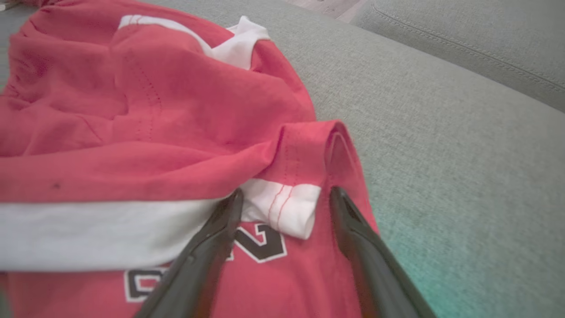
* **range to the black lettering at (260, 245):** 0.09 m
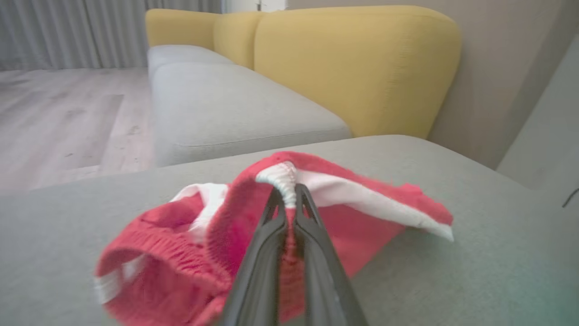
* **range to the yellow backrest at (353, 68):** 0.71 m
